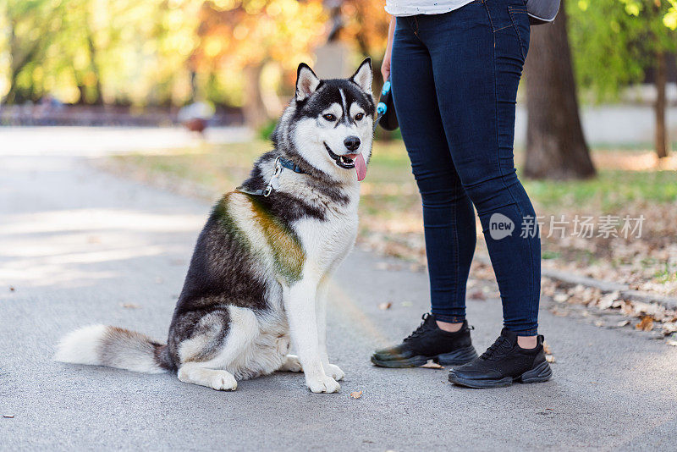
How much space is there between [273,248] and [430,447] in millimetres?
1151

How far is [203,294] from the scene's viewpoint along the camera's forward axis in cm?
331

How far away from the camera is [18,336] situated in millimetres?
4121

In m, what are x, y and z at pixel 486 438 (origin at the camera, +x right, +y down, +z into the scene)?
(0.57, 0.81, 2.72)

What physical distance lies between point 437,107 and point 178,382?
71.6 inches

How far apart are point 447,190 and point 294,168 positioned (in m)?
0.77

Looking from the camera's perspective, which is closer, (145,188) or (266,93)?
(145,188)

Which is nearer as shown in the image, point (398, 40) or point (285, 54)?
point (398, 40)

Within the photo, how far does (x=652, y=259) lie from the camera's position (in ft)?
20.3

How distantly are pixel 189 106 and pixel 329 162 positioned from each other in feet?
156

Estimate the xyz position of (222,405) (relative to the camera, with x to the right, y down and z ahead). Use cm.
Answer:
(-51, 78, 308)

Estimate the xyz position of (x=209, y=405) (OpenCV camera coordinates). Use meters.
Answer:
(-0.56, 0.78, 3.07)

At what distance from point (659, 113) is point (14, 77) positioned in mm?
38677

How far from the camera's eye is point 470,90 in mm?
3139

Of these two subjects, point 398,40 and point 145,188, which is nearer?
point 398,40

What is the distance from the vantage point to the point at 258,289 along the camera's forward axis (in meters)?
3.29

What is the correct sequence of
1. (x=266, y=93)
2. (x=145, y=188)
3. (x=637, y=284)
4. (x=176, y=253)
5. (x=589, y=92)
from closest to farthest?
1. (x=637, y=284)
2. (x=176, y=253)
3. (x=145, y=188)
4. (x=589, y=92)
5. (x=266, y=93)

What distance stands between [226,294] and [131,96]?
51.3 metres

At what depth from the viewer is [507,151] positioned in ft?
10.6

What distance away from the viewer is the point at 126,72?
48781 millimetres

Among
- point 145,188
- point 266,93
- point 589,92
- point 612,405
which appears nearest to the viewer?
point 612,405

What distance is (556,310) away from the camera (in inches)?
195

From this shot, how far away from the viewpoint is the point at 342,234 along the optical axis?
328 centimetres
